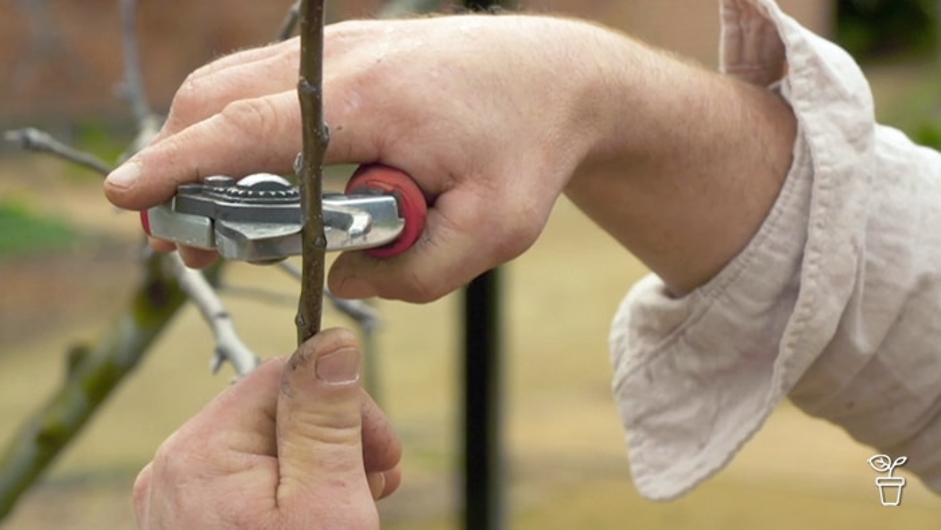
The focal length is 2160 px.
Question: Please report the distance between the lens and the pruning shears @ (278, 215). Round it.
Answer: Approx. 22 inches

